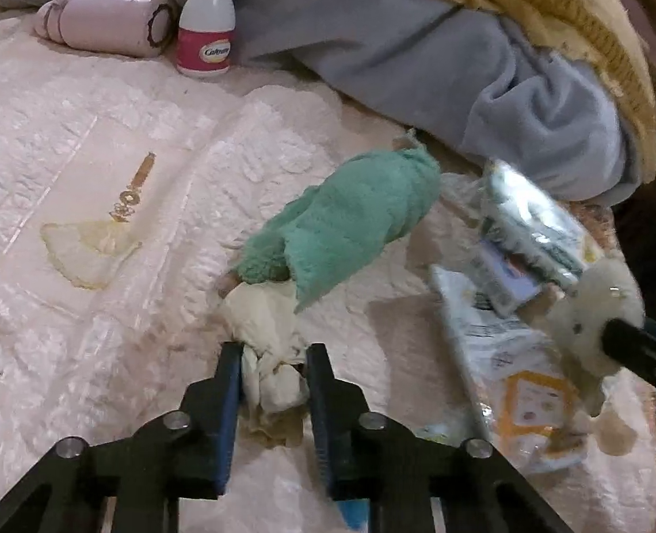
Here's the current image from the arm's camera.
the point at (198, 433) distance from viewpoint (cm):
7.2
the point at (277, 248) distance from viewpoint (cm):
14.6
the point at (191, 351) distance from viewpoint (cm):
13.4
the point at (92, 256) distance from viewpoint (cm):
14.0
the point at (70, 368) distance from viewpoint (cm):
9.7
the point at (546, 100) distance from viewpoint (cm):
20.8
